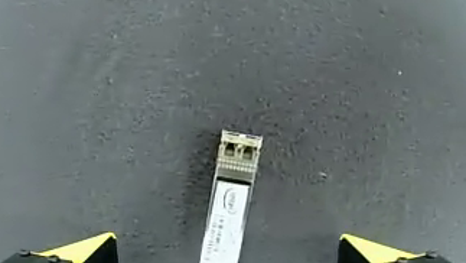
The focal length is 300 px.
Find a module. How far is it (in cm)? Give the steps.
Pixel: (230, 210)
Endpoints: (209, 204), (247, 212)
Span in the image = √((247 − 209)² + (212 − 204)²) = 39 px
Actual span ≈ 1.4 cm
Distance from the camera = focal length × actual span / span in the image = 300 × 1.4 / 39 = 10.8 cm
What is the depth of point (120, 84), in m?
0.117
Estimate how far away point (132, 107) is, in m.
0.116
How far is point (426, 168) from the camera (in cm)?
11.0
